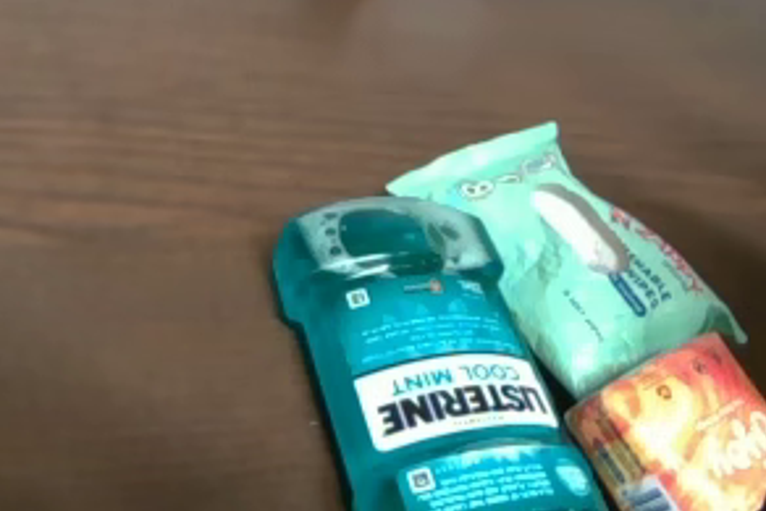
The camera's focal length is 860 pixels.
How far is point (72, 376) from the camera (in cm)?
25.8
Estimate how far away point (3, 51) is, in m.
0.367
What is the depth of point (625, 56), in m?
0.486
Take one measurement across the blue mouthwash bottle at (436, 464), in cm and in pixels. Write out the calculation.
Physical size ≈ 6.0 cm
Opposite edges: (353, 498), (555, 417)
Size in pixels = √((555 − 353)² + (498 − 417)²) = 218 px
